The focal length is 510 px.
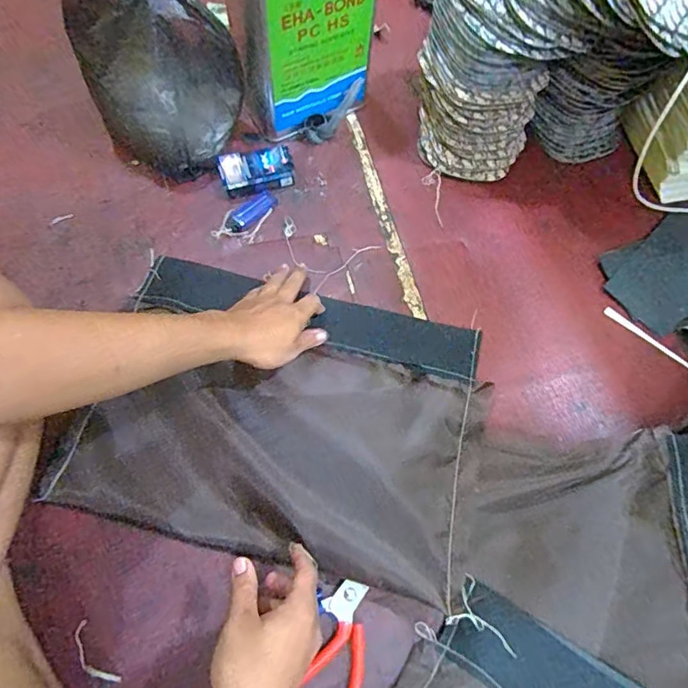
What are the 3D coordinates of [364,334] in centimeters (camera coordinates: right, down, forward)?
(2.5, -1.2, 60.6)

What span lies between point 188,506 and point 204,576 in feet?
0.233

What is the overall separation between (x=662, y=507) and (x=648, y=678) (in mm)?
159

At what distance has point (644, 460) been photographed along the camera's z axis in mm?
547

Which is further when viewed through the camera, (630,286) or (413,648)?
(630,286)

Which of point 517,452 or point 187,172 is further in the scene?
point 187,172

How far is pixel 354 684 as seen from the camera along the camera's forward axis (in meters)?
0.478

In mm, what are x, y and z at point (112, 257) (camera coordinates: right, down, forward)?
(-304, -114, 672)

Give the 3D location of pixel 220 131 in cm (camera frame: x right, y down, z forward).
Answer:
(-16.6, -28.6, 68.9)

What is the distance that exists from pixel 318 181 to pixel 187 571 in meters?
0.510

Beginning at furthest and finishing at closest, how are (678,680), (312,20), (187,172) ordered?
(187,172), (312,20), (678,680)

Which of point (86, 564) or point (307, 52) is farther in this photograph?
point (307, 52)

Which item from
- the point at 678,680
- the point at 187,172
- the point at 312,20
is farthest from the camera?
the point at 187,172

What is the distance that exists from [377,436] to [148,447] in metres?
0.249

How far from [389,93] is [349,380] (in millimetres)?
514

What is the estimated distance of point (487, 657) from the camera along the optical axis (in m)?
0.482

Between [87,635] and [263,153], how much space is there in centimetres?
60.1

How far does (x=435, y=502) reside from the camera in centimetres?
53.5

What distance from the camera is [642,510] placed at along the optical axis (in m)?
0.539

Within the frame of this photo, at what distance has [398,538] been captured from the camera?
1.697 ft

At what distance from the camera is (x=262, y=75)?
0.647 m

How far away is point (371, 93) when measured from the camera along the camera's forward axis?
31.98 inches

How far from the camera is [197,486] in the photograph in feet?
1.786
